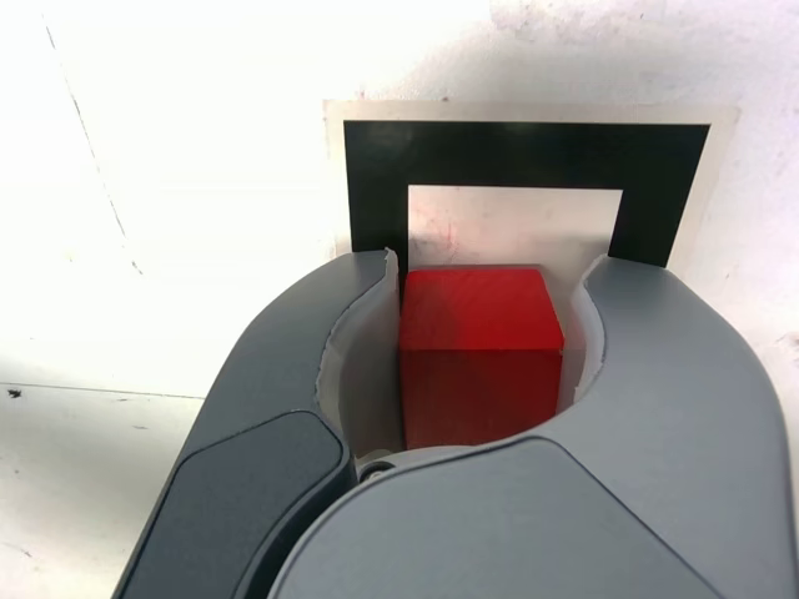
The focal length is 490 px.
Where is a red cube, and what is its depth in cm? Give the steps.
Location: (481, 337)
Edges: (401, 360), (561, 352)
Span in the image = sqrt((561 - 401)**2 + (360 - 352)**2) = 160 px
Physical span ~ 3.8 cm
Depth = focal length * physical span / span in the image = 490 * 3.8 / 160 = 11.6 cm
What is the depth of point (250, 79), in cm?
13.2
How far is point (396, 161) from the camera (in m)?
0.140
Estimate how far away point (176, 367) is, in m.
0.193
